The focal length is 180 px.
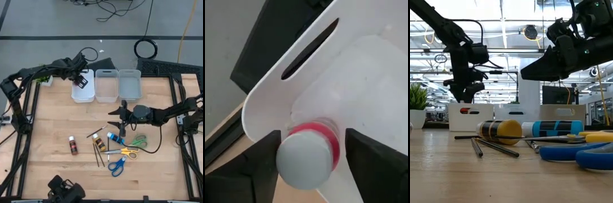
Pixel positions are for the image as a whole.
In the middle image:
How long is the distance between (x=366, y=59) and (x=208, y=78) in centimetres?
129.2

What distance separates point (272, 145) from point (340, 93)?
11.4cm

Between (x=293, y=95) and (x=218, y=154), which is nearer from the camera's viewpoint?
(x=293, y=95)

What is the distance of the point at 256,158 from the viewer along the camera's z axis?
68 mm

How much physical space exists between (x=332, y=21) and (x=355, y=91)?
8.1 centimetres

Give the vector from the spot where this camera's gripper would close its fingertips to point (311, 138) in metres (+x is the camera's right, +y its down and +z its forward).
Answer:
(-0.001, -0.003, -0.025)

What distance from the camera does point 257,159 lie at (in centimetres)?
6.8

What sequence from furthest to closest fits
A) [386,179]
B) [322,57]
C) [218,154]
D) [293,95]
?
1. [218,154]
2. [293,95]
3. [322,57]
4. [386,179]

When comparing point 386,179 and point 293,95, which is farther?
point 293,95

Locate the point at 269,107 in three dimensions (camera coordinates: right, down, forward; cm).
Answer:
(-2.9, 0.5, 14.3)

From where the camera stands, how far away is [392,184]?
6.4cm

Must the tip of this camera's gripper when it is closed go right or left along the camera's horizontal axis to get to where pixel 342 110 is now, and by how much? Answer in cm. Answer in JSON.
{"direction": "right", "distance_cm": 3.2}

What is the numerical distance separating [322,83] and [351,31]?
55 mm

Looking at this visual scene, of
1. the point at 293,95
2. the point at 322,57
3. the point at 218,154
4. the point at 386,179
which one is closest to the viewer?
the point at 386,179

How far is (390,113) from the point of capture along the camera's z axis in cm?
17.3

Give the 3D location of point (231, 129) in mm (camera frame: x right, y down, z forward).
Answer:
(-84, 31, 199)

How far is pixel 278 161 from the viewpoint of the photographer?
0.283 ft

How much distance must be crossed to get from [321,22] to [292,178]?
89 millimetres

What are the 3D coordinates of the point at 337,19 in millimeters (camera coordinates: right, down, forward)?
(20, -53, 120)

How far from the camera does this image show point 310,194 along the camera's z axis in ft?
0.605

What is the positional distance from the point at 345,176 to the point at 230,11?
53.73 inches

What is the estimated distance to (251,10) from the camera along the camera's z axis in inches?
46.32

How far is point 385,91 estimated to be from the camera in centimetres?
17.4

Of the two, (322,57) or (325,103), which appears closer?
(322,57)

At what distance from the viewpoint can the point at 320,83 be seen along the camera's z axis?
18.7 centimetres

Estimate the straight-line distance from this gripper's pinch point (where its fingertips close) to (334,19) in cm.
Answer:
7.5

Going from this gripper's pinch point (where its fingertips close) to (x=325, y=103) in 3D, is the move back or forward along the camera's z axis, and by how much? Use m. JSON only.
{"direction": "forward", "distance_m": 0.075}
